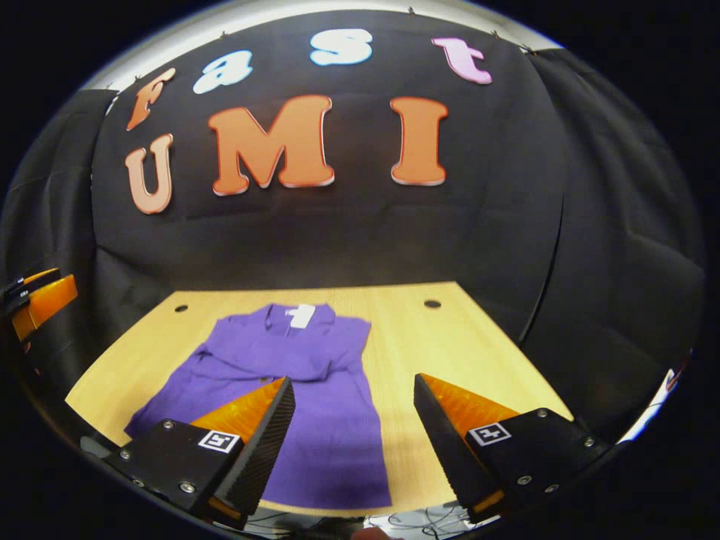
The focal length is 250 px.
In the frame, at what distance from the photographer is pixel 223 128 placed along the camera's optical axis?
1.590 feet

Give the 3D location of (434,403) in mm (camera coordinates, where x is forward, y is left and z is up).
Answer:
(101, -39, -77)

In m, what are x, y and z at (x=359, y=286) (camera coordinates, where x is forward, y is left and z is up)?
(0.809, 0.001, -0.061)

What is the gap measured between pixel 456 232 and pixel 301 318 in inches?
21.71

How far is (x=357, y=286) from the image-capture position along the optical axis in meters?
0.81

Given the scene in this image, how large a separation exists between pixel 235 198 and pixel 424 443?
30.82 inches

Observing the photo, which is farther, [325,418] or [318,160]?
[318,160]

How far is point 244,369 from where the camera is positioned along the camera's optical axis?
0.38m

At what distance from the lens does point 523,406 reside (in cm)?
29.1

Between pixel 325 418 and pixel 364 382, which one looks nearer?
pixel 325 418

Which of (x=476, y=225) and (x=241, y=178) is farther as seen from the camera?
(x=476, y=225)

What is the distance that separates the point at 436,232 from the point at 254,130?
63.3 centimetres

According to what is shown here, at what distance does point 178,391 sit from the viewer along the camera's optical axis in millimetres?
292

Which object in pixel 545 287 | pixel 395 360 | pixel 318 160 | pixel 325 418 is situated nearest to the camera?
pixel 325 418

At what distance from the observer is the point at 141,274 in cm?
69.7

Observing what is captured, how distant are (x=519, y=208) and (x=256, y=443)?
877 mm

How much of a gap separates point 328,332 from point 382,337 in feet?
0.44

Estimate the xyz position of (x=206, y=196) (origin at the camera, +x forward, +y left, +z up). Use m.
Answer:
(0.593, 0.460, 0.261)

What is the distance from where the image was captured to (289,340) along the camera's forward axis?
51.0 cm

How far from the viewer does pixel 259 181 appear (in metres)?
0.58

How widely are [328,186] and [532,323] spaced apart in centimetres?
96.6

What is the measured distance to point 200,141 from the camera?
1.625ft

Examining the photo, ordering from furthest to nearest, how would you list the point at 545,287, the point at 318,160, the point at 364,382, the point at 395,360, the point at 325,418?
the point at 545,287, the point at 318,160, the point at 395,360, the point at 364,382, the point at 325,418
